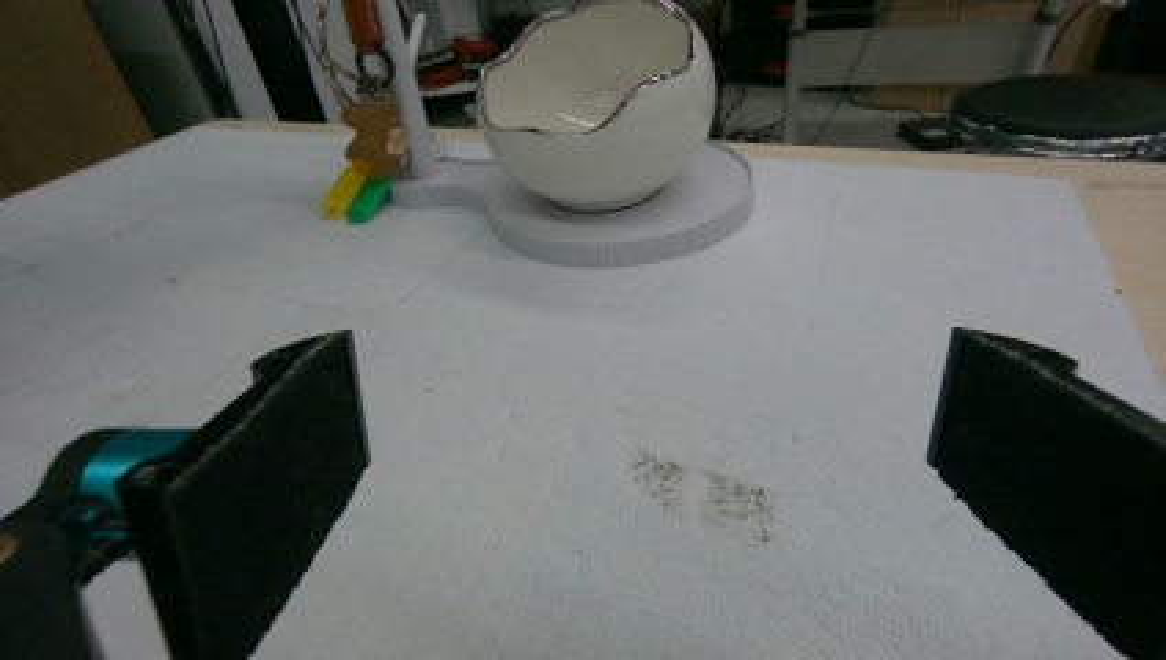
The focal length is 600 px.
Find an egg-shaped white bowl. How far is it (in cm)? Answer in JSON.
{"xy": [598, 92], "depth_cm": 38.2}
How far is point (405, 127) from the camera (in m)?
0.397
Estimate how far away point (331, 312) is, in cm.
31.7
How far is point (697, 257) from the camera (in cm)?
32.4
